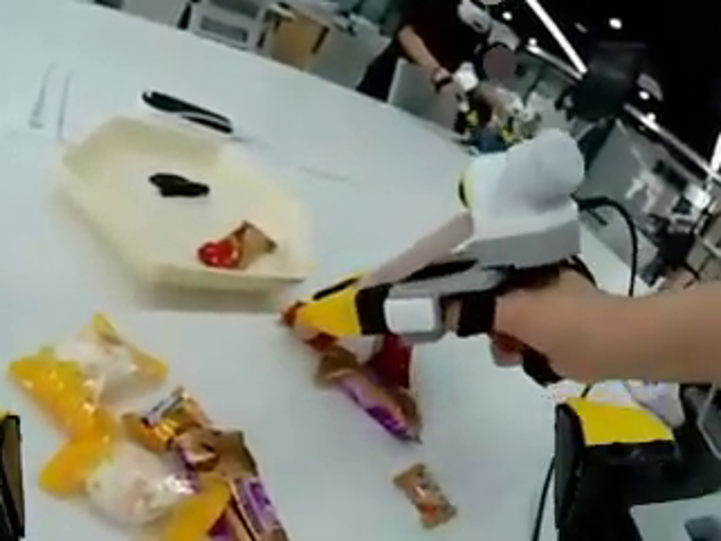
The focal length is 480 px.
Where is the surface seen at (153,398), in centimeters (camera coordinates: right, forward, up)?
(-10.2, 22.1, -6.9)

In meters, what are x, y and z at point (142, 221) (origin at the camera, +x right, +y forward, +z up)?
(-0.157, 0.319, 0.033)

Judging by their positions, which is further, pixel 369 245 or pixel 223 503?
pixel 369 245

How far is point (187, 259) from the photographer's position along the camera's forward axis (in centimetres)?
32.0

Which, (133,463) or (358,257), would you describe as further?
(358,257)

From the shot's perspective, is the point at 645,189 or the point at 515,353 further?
the point at 645,189

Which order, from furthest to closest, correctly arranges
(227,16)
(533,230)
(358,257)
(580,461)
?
(227,16)
(358,257)
(533,230)
(580,461)

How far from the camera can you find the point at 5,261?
0.220 meters

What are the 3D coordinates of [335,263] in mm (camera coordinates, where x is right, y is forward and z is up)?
(-23, 445, 6)

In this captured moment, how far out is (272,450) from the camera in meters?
0.243

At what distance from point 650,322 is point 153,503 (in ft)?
0.892

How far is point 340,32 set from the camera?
170.50 inches

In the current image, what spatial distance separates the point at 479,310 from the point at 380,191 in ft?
1.442

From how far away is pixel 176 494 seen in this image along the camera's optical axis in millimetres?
174

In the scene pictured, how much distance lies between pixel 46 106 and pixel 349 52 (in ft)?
15.127

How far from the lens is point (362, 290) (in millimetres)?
299

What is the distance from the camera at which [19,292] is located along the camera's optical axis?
21.2 centimetres

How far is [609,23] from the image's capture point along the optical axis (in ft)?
14.954

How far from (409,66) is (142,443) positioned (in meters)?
1.564

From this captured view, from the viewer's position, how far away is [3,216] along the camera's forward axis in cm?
24.1

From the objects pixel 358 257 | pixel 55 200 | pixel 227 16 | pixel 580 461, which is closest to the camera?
pixel 580 461

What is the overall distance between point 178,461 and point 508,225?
0.208 m

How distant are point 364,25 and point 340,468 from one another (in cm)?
512.5
